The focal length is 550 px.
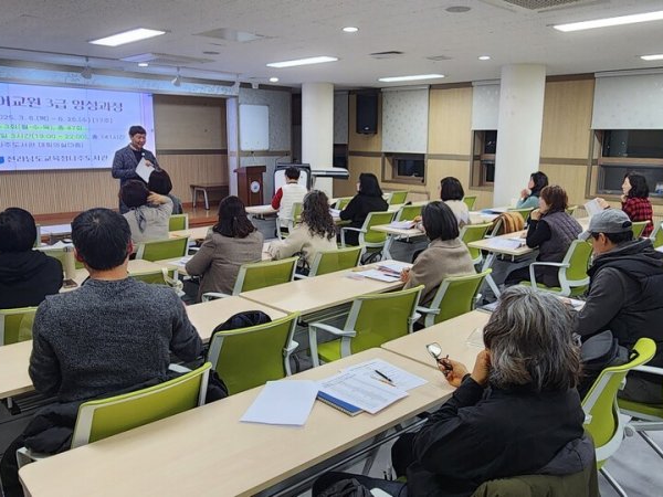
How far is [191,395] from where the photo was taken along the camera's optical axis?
2.00 m

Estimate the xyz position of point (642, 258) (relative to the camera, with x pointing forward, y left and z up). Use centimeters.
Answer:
(263, -151, -5)

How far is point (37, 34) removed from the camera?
631 centimetres

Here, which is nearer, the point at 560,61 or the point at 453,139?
the point at 560,61

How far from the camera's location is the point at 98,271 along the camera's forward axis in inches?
80.5

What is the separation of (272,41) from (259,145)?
6.16m

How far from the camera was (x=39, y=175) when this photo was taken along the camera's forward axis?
10.4 meters

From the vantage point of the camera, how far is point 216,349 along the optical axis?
7.81ft

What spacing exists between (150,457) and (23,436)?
66 cm

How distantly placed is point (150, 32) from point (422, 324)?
4404 mm

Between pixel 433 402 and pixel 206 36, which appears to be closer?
pixel 433 402

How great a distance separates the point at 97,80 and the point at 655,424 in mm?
10045

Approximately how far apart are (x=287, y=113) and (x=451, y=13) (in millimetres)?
8580

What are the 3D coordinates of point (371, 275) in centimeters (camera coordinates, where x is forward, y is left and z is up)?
(391, -29, -19)

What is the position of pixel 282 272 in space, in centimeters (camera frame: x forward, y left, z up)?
(394, 35, -17)

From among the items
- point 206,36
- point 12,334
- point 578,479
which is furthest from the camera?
point 206,36

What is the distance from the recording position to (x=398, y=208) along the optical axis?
791 cm

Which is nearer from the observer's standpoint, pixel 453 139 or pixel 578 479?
pixel 578 479

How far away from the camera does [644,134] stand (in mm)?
8733

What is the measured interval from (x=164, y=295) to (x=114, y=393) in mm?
377

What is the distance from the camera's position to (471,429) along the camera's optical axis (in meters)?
1.45

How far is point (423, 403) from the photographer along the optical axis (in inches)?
78.7

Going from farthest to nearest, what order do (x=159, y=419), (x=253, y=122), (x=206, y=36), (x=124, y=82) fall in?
(x=253, y=122), (x=124, y=82), (x=206, y=36), (x=159, y=419)
